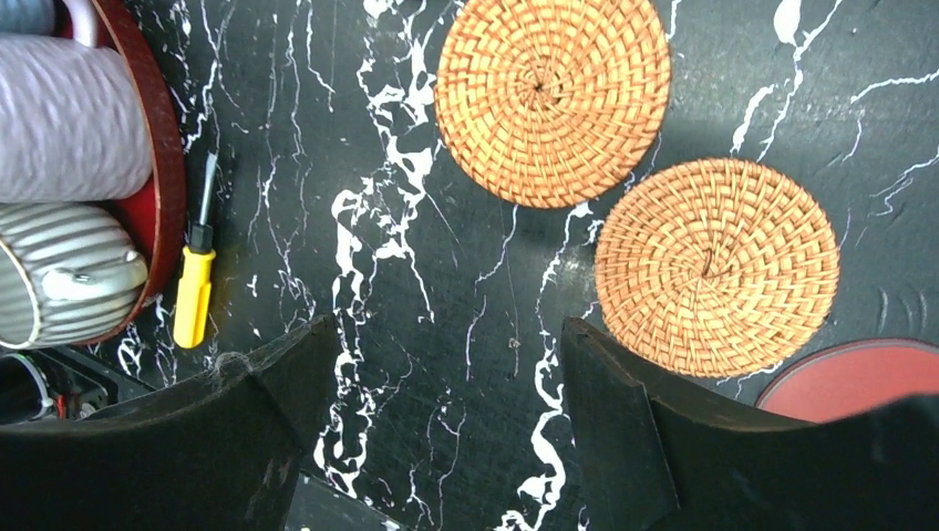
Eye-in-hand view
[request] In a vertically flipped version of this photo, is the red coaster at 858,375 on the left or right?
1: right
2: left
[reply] 1
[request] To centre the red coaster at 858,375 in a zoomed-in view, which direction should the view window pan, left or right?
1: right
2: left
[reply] 1
